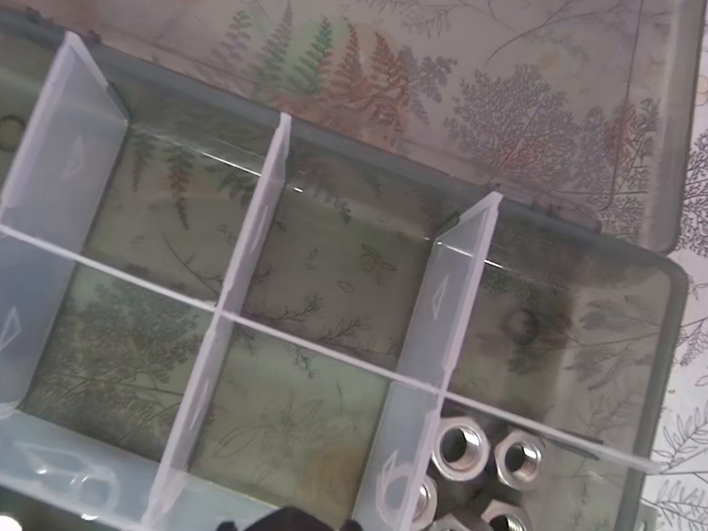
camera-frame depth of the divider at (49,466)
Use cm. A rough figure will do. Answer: Estimated at 13 cm.
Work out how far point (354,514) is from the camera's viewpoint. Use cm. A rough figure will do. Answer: It's 18 cm away.
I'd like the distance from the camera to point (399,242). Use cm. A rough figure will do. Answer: Estimated at 20 cm.
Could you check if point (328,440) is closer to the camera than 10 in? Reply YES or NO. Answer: YES
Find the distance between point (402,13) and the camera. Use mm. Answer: Around 225 mm.
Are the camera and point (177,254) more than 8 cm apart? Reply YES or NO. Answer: YES
